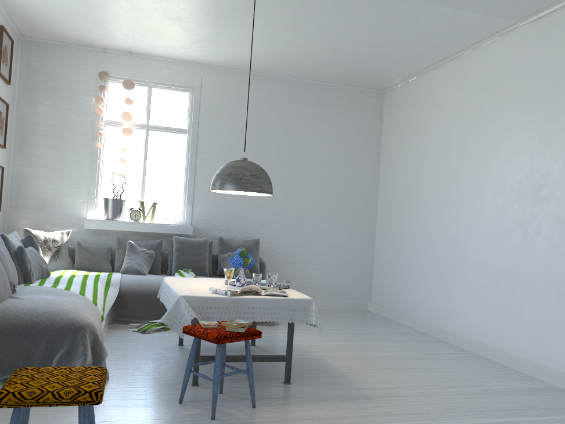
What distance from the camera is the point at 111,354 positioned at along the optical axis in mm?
4834

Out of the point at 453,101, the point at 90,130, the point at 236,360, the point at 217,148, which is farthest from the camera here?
the point at 217,148

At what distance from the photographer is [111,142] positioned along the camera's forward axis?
24.8 feet

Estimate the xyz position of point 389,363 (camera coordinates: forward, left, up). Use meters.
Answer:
(5.16, -1.07, -1.53)

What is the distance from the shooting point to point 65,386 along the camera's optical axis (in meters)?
2.22

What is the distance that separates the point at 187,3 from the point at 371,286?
17.1 feet

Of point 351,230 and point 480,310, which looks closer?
point 480,310

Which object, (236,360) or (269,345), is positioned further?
(269,345)

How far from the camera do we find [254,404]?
366 centimetres

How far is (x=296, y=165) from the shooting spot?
27.1 ft

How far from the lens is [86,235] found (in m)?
7.38

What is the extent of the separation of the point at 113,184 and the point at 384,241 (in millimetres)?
4228

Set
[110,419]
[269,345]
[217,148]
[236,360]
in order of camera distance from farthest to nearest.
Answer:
[217,148]
[269,345]
[236,360]
[110,419]

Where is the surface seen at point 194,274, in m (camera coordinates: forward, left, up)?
(6.91, 1.19, -0.84)

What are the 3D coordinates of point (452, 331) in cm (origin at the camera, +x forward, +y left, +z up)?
(637, -211, -148)

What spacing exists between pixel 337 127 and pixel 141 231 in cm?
353

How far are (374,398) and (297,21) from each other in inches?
165

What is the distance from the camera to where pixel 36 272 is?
5.48m

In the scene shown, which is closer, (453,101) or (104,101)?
(453,101)

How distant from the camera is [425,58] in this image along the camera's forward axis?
22.7ft

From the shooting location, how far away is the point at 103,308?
5108 mm

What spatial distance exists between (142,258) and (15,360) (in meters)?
3.07

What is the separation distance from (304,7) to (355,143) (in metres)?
3.31
